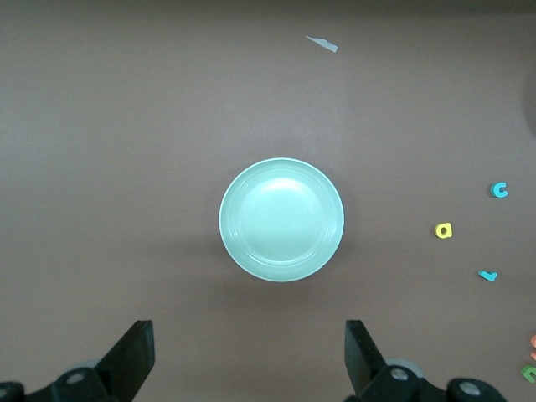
Input: How far must you still advance to be level with the green plate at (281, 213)? Reply in plain English.
Output: Something like 15 inches.
Input: can u tell if the green plate is left or right of gripper
Reply in plain English.
Output: Going by the photo, right.
Input: From what the wrist cam shows, up or down to be dead-on the green plate? Reply in plain English.
Output: Move the hand up.
